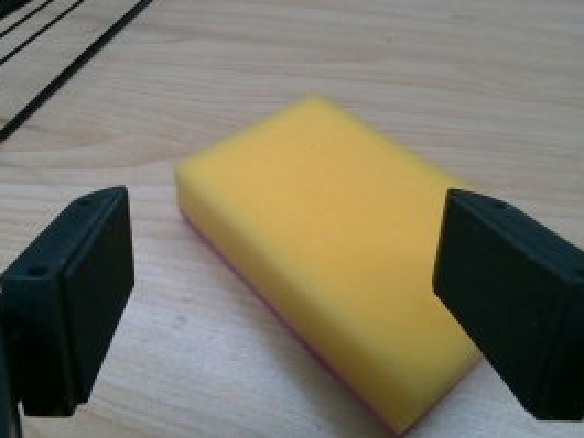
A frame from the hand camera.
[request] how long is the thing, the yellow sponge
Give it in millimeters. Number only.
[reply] 105
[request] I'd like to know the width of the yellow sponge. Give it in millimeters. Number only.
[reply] 72
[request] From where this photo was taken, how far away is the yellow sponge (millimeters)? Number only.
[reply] 155
